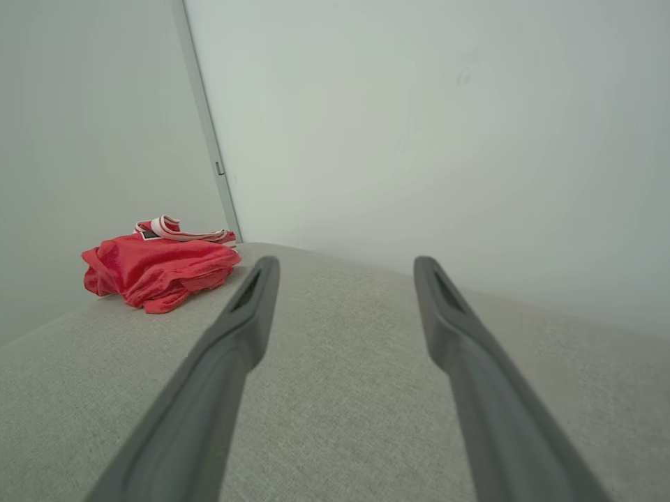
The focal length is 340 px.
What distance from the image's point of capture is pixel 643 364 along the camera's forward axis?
0.915ft

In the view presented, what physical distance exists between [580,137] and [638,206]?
11.2cm

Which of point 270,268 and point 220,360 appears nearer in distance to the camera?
point 220,360

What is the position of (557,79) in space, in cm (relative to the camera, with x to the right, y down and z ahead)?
(28.3, -21.9, 41.6)

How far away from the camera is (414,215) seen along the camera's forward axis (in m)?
0.618

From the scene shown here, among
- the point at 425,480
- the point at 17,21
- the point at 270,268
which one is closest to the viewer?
the point at 270,268

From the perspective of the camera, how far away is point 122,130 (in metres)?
0.736

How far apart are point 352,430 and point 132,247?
375 millimetres

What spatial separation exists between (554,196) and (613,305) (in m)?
0.177

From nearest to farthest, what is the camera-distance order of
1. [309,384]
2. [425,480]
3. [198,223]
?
[425,480]
[309,384]
[198,223]

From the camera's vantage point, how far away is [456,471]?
0.686 ft

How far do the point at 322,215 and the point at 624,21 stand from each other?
57.6 centimetres

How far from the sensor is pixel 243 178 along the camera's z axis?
91.1 cm

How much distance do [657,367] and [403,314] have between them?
0.740 ft

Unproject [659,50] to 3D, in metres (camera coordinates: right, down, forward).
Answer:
(0.360, -0.222, 0.346)

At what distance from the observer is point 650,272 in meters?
0.421

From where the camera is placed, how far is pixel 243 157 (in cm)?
87.5

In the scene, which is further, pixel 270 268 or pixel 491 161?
pixel 491 161

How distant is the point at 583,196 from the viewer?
0.442 meters

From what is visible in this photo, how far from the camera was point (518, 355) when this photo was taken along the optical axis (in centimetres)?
29.9

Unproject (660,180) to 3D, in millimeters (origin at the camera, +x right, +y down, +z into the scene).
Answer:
(392, -85, 385)

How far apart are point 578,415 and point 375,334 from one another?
176 millimetres

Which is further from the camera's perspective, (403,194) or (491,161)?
(403,194)
